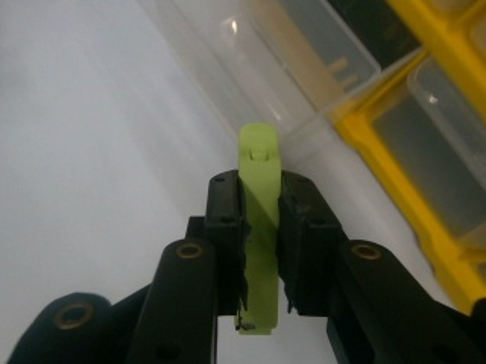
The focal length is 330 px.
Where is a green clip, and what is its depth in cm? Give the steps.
Position in the image: (260, 169)
Edge pixels: (258, 334), (260, 123)
Apparent size = sqrt((260 - 258)^2 + (334 - 123)^2) = 211 px
Physical size: about 5.8 cm
Depth = focal length * physical size / apparent size = 330 * 5.8 / 211 = 9.1 cm
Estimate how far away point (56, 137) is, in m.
0.249
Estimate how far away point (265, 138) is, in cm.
8.8
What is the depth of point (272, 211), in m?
0.087
